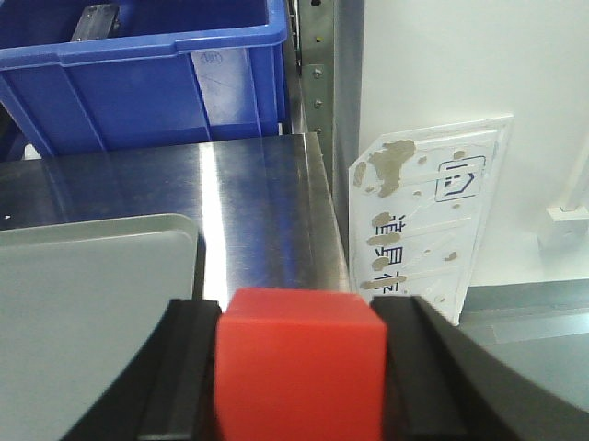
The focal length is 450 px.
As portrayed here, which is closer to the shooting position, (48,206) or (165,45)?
(165,45)

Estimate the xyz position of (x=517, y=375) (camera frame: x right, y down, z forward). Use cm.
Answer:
(3.7, 2.9, 7.6)

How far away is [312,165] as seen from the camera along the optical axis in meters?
0.506

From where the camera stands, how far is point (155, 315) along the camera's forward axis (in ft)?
1.229

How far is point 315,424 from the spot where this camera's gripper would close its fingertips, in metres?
0.036

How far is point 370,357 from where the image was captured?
83 millimetres

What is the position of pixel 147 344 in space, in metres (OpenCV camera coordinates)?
(-0.029, 0.028, 0.090)

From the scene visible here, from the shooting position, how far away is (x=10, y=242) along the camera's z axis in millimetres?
448

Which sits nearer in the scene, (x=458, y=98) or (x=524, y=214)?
(x=458, y=98)

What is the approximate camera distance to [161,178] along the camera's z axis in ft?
1.709

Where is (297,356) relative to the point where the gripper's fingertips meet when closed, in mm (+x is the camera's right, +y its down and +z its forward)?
(0, -2, -37)

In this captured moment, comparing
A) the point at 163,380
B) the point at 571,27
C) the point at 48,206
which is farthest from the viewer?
the point at 571,27

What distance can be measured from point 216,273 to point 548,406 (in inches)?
13.83

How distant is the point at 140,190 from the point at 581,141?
2.832 feet

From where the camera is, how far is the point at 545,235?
1083 millimetres

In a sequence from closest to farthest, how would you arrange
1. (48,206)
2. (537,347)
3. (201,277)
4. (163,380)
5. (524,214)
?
1. (163,380)
2. (201,277)
3. (48,206)
4. (524,214)
5. (537,347)

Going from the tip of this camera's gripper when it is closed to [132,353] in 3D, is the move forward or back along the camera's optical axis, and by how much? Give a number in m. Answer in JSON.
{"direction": "forward", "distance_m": 0.231}

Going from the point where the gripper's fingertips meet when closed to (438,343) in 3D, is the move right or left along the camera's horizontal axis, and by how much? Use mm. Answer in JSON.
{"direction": "right", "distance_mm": 27}

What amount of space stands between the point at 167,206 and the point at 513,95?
671mm

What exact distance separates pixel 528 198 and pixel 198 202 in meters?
0.821

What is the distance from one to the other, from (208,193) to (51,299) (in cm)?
17.7

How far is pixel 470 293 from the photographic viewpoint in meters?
1.251

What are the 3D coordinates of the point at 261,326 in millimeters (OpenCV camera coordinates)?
(-6, 22, 82)

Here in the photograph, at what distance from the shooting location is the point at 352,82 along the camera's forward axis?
2.689 feet

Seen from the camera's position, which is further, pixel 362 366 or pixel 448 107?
pixel 448 107

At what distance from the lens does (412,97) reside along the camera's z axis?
0.809 meters

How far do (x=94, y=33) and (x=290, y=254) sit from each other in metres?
0.644
